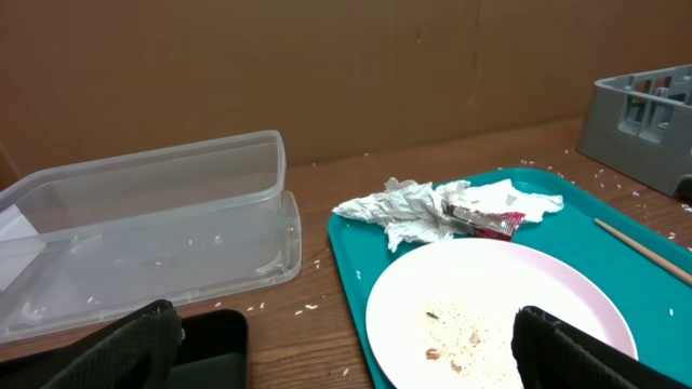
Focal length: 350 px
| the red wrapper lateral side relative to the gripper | right |
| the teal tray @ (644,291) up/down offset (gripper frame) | down 13.1 centimeters |
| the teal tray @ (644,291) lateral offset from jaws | right 25.4 centimeters |
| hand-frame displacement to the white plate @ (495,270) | right 13.6 centimeters; down 13.1 centimeters; forward 18.7 centimeters |
